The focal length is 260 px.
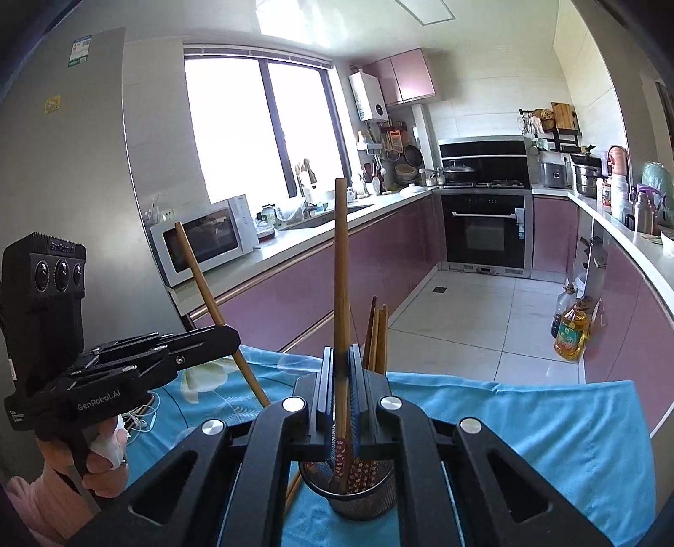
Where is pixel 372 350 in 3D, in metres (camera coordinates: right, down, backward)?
(0.030, 0.052, -0.221)

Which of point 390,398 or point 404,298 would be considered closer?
point 390,398

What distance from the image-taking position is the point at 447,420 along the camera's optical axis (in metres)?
0.286

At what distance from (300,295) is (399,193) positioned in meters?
1.503

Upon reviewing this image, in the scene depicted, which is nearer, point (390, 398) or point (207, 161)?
point (390, 398)

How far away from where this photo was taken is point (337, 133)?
6.881ft

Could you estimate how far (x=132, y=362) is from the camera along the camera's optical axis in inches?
3.77

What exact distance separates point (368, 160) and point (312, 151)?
1.814 feet

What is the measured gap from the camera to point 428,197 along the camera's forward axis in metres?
2.039

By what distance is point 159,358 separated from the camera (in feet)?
0.354

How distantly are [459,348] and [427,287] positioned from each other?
84.1 centimetres

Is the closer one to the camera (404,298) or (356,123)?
(404,298)

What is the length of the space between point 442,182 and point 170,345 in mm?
2647

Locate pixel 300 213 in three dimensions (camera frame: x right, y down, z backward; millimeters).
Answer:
(-242, -500, -1602)

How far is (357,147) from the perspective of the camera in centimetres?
209.4

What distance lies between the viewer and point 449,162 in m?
2.174

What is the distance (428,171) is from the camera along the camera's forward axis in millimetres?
2299
